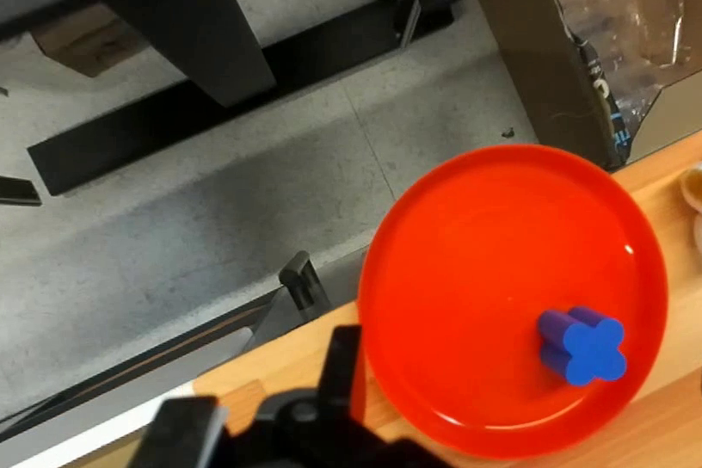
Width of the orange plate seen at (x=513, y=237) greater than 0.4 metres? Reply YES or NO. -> NO.
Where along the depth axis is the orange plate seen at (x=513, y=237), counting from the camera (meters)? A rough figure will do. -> Roughly 0.38 metres.
